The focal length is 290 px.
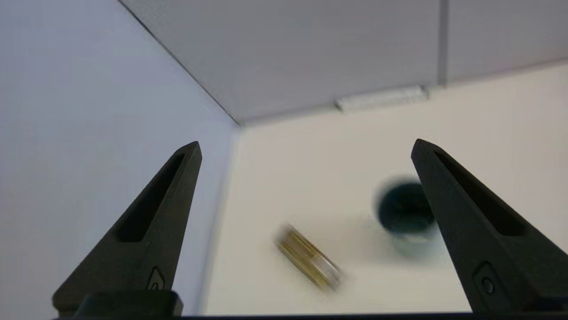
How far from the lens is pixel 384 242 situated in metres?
0.414

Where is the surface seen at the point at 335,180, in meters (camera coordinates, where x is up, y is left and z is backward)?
(-0.028, -0.082, -0.498)

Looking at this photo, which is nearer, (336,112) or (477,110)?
(477,110)

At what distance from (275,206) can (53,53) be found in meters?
0.382

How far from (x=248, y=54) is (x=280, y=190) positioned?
9.71 inches

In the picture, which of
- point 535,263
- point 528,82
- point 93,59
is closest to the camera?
point 535,263

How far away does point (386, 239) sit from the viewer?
41.5cm

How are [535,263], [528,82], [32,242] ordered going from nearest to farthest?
[535,263], [32,242], [528,82]

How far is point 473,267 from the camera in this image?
82 millimetres

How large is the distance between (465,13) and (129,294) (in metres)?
0.490

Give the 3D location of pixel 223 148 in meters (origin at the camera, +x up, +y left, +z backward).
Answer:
(0.033, 0.136, -0.600)

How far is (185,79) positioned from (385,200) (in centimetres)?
40.9

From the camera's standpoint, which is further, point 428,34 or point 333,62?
point 333,62

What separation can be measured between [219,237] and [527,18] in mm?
588

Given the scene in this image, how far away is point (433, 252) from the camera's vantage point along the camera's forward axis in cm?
38.1

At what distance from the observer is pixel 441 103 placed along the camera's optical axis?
485 millimetres

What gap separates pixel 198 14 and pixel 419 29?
0.331 metres

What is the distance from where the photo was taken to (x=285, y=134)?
1.966 ft

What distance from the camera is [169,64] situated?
0.495 metres

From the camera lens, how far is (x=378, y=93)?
532 mm

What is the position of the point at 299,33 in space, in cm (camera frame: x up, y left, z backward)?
(20.2, -1.8, -44.2)

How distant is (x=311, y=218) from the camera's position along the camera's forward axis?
1.577 feet

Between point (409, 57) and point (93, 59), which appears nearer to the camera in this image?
point (93, 59)
